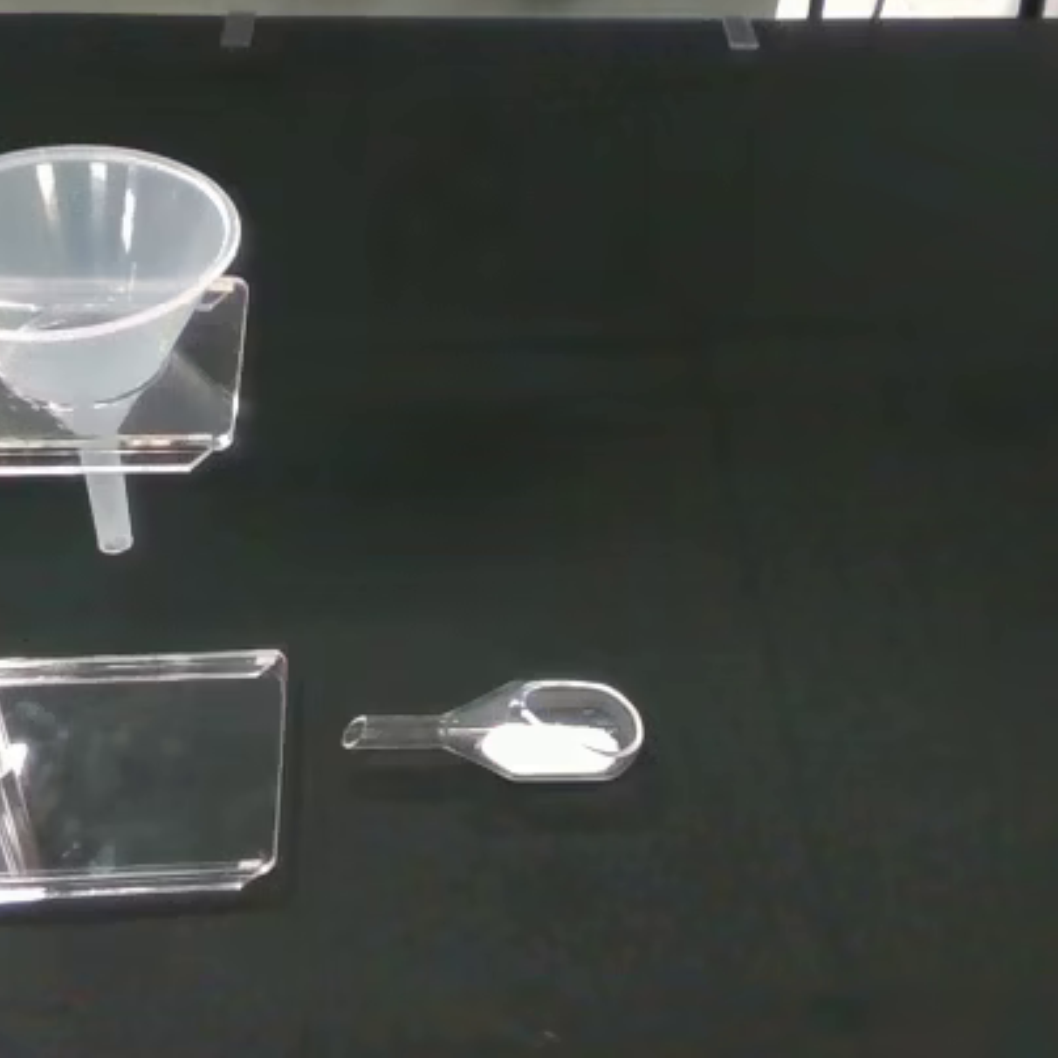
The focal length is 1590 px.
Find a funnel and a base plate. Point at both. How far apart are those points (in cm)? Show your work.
Funnel: at (64, 271), depth ≈ 45.5 cm
Base plate: at (142, 784), depth ≈ 55.6 cm
Difference across the image ≈ 16.8 cm
Depth difference = 55.6 - 45.5 = 10.1 cm
Total distance = sqrt(difference across the image^2 + depth difference^2) = sqrt(16.8^2 + 10.1^2) = 19.6 cm
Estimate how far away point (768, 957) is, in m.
0.519
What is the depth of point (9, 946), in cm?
50.9
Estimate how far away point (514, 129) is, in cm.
91.0
